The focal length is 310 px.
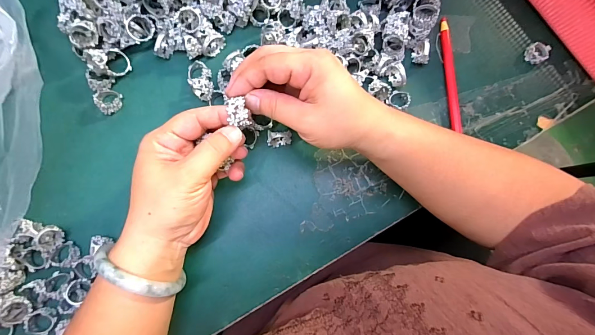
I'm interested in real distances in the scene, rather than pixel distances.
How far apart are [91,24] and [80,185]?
150 millimetres

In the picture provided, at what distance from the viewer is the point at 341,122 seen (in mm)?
227

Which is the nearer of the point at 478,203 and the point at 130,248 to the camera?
the point at 130,248

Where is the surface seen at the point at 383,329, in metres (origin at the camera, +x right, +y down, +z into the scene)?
(0.056, 0.106, 0.205)

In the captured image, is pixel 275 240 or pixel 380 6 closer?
pixel 275 240

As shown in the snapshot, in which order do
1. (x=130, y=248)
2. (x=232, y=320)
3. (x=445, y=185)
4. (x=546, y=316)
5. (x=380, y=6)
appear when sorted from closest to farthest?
(x=546, y=316)
(x=130, y=248)
(x=445, y=185)
(x=232, y=320)
(x=380, y=6)

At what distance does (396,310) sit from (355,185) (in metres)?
0.129

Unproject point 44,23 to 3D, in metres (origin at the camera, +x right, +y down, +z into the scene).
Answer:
(-0.257, -0.146, 0.319)

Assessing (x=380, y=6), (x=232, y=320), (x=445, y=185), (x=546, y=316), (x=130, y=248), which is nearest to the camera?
(x=546, y=316)

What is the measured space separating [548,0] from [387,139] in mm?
255

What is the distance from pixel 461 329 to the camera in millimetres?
183

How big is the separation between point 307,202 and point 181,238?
122mm

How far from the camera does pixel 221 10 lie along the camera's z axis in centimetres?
30.4

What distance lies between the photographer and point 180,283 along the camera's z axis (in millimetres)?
242

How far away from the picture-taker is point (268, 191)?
0.307 metres

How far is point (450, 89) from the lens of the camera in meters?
0.326

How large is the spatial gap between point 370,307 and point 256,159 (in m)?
0.165

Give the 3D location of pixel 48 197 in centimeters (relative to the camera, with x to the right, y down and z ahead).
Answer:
(-23.3, 2.8, 29.3)

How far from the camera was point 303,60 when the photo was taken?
219 mm

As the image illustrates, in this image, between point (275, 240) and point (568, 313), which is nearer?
point (568, 313)

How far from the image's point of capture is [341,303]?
0.819 feet

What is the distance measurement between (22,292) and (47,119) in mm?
157

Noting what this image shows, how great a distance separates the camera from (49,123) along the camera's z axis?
301mm
